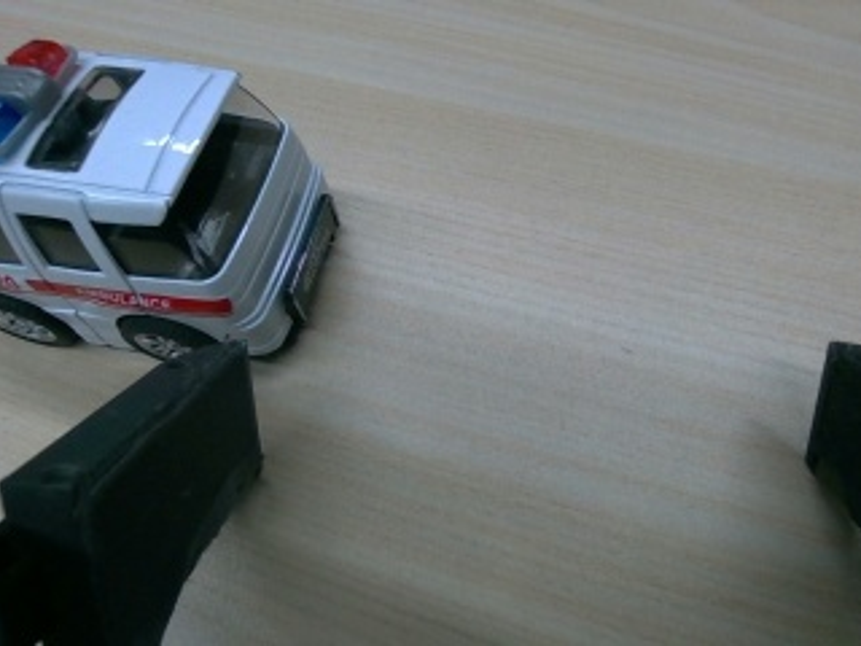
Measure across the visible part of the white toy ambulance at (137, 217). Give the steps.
True size ≈ 4.9 cm
Opposite edges: (117, 345), (162, 60)
Size in the image = √((162 − 117)² + (345 − 60)²) = 289 px
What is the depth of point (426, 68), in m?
0.14
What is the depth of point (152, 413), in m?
0.06
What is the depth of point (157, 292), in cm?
8.7
